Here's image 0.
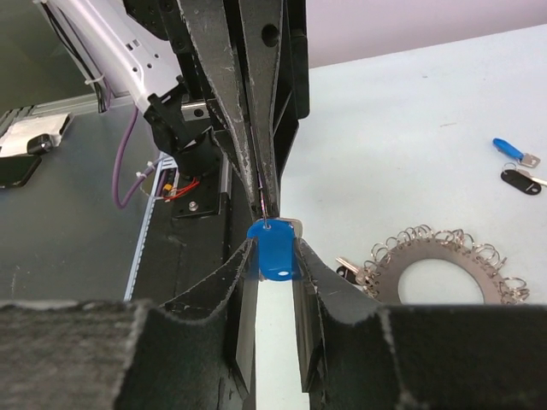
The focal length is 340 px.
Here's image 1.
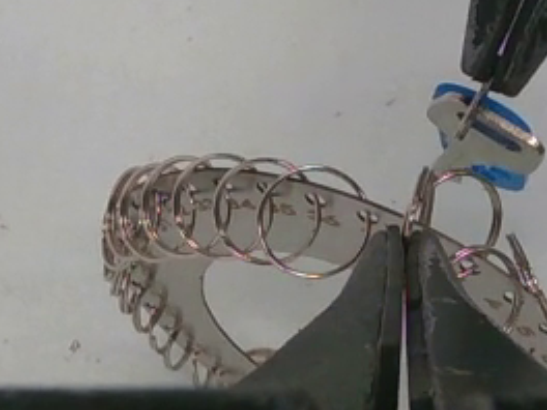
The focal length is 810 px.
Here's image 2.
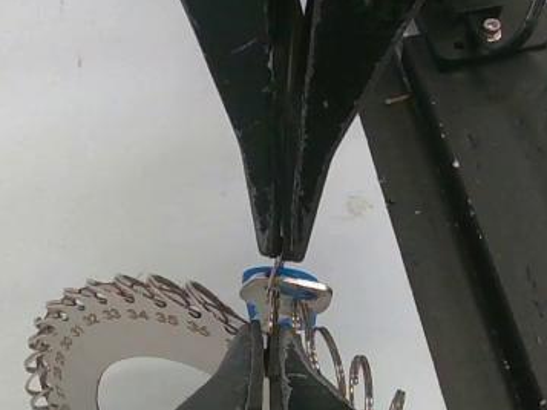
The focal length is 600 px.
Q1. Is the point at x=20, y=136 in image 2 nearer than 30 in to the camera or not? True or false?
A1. true

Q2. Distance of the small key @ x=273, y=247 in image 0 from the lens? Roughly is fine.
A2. 6 in, roughly.

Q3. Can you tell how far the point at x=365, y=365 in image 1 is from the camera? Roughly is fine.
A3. Looks like 3 in.

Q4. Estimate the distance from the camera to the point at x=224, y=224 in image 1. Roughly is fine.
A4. About 7 in from the camera.

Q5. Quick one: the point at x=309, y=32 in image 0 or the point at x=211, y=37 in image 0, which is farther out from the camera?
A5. The point at x=309, y=32 in image 0 is the more distant one.

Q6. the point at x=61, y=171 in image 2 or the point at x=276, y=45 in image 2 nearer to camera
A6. The point at x=276, y=45 in image 2 sits closer.

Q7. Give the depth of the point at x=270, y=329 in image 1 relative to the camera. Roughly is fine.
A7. Roughly 11 in from the viewpoint.

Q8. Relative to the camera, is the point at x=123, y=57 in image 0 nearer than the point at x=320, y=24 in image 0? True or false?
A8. true

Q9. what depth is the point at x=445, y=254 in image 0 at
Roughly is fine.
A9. 15 in, roughly.

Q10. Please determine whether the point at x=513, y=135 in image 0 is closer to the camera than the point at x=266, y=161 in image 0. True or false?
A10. false

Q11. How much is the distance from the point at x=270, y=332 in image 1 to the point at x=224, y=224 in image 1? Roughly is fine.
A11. Somewhere around 4 in.

